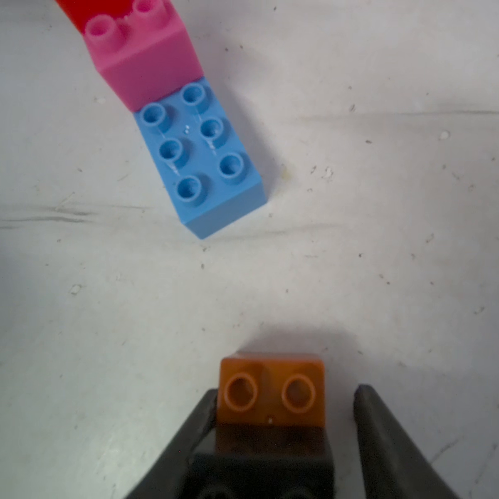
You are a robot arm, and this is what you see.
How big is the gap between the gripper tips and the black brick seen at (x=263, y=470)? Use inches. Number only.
1.3
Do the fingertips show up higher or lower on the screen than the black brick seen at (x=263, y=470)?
higher
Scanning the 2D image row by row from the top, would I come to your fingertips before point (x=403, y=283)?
no
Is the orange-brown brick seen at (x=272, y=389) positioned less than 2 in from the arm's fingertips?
yes
